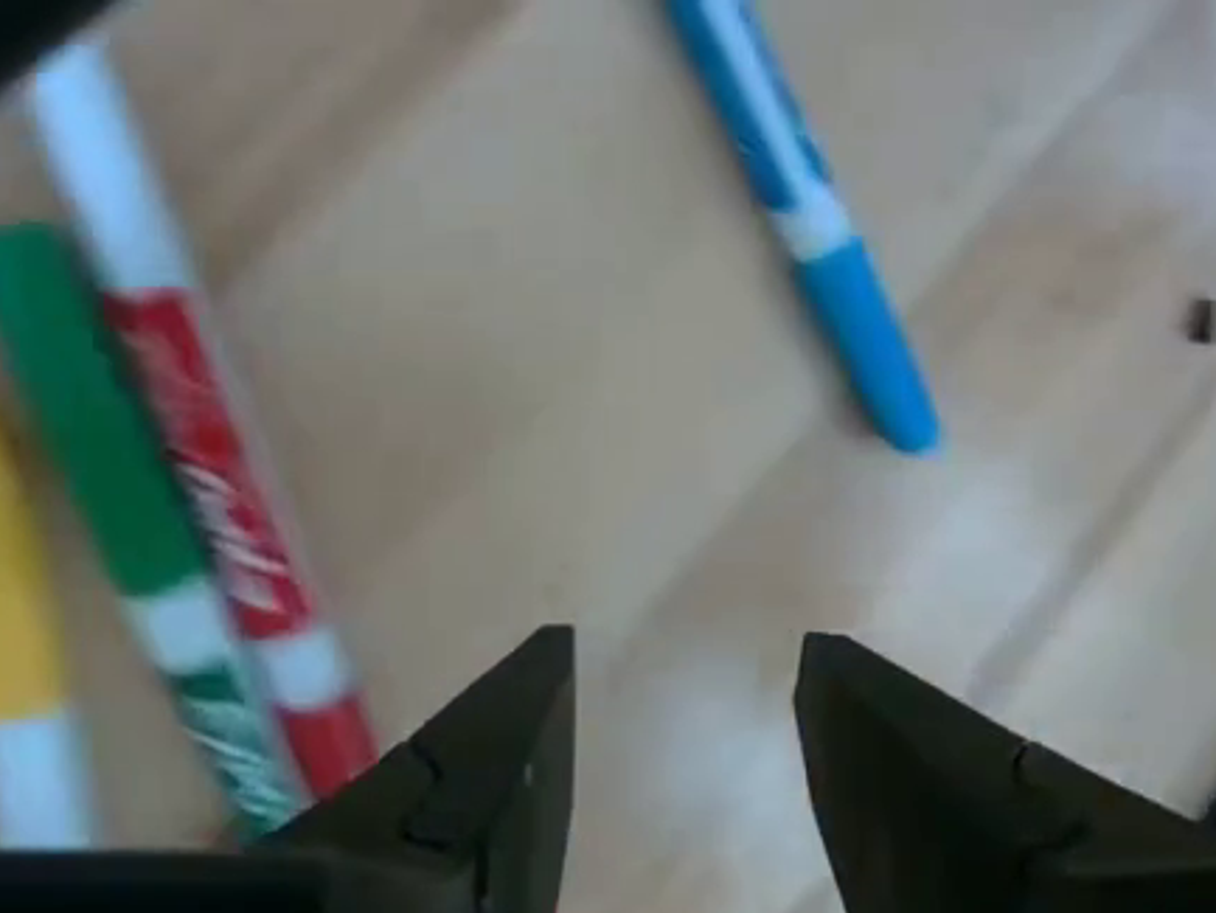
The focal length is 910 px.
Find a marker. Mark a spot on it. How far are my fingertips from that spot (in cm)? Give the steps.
Where the fingertips would meet: at (694, 672), depth ≈ 11.0 cm
Marker: at (787, 178), depth ≈ 14.5 cm
Ahead = object depth − fingertip depth = 14.5 − 11.0 = 3.5 cm
Right of the fingertips ≈ 1.8 cm
Down from the fingertips ≈ -7.3 cm
Total distance = √(ahead² + right² + down²) = √(3.5² + 1.8² + (-7.3)²) = 8.3 cm
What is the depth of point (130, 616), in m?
0.125
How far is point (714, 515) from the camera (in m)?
0.169
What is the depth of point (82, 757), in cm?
12.7
